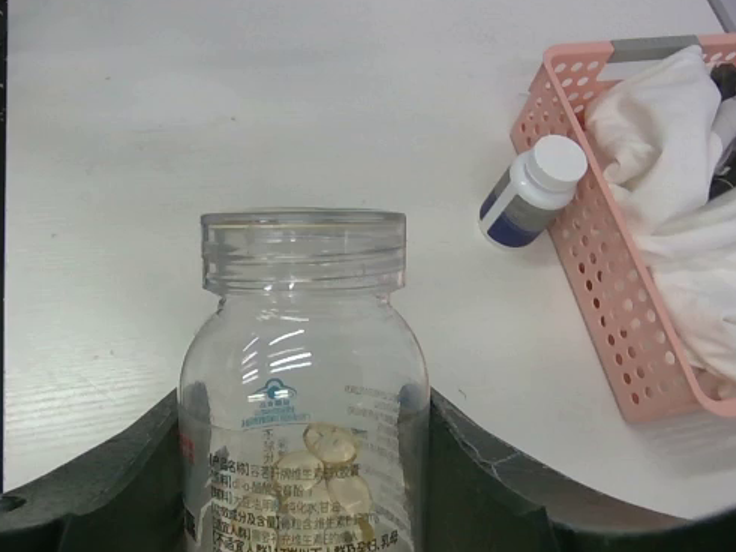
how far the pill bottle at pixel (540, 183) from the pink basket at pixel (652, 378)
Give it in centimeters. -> 15.0 cm.
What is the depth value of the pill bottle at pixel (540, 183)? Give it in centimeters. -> 39.9 cm.
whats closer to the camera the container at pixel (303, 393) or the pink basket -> The container.
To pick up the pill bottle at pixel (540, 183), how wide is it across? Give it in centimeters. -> 4.5 cm.
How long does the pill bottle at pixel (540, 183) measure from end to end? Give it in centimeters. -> 9.3 cm.
